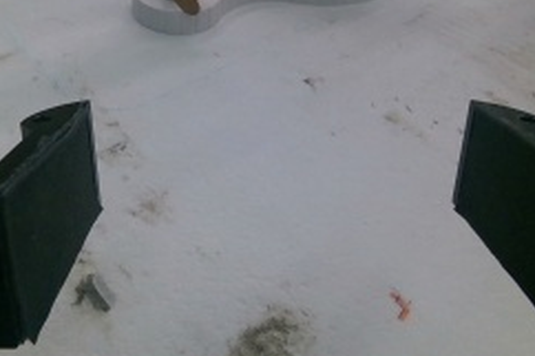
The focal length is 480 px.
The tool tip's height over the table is 87 mm.
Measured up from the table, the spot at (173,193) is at 0 mm.
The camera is 167 mm above the table.
